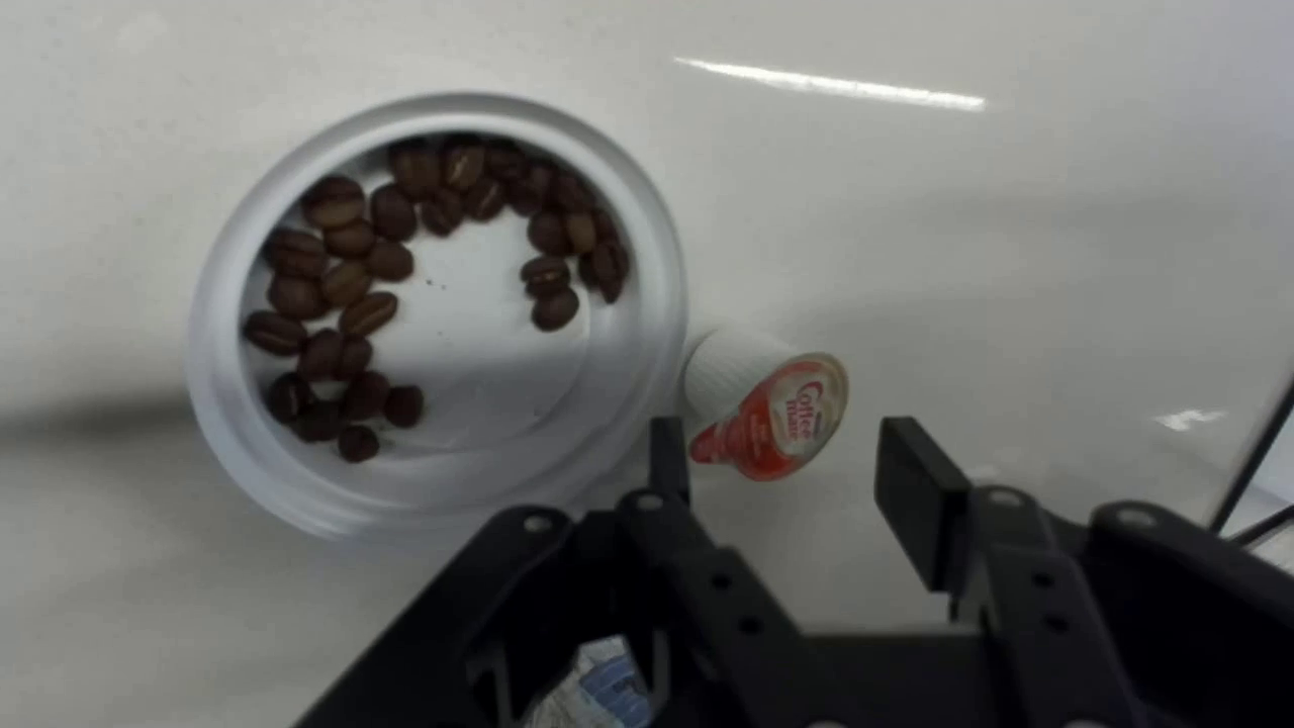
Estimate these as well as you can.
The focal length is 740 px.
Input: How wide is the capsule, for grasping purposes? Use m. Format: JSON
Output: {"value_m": 0.039}
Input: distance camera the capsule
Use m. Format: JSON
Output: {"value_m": 0.177}
